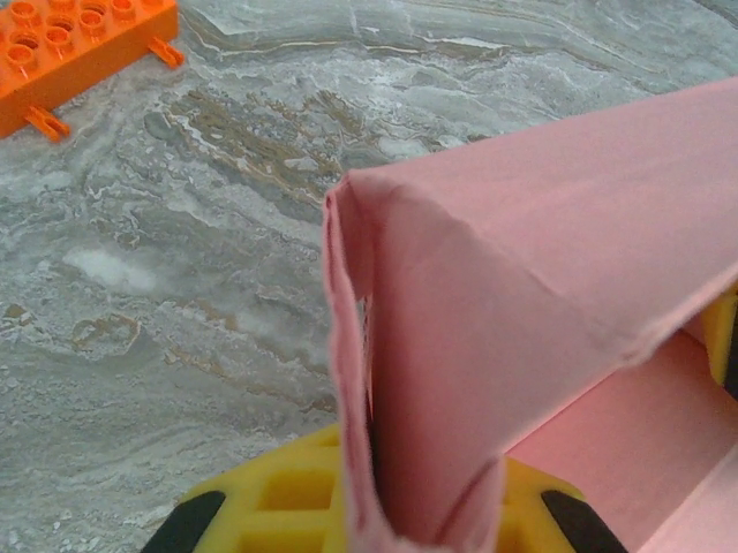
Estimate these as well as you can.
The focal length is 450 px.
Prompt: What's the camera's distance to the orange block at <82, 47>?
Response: 183 mm or so.

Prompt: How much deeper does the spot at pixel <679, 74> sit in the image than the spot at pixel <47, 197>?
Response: Approximately 217 mm.

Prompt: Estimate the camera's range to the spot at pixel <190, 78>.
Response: The camera is 218 mm from the spot at pixel <190, 78>.

